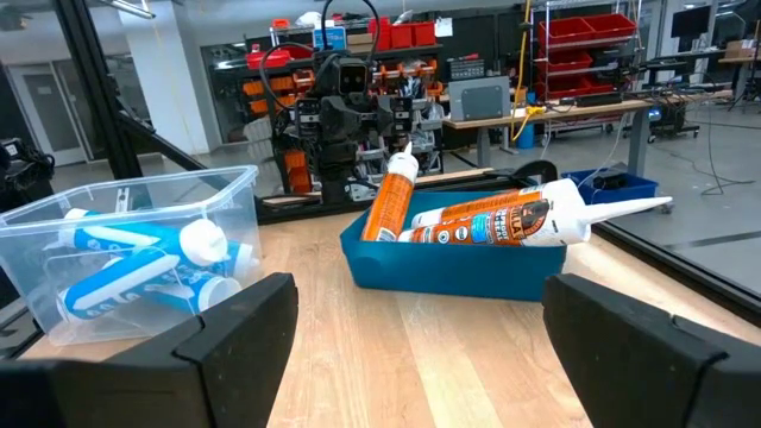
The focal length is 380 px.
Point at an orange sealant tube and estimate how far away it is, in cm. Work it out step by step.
Location: (384, 225)
Opposite edges: (380, 189), (409, 199)
Span in pixels = sqrt((409 - 380)**2 + (199 - 189)**2) = 31 px
True span ~ 4.3 cm
Distance = focal length * true span / span in pixels = 380 * 4.3 / 31 = 52.7 cm
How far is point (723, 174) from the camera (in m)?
3.023
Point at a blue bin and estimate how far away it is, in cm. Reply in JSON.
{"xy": [482, 271], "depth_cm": 40.7}
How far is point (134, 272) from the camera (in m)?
0.393
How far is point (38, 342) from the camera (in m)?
0.442
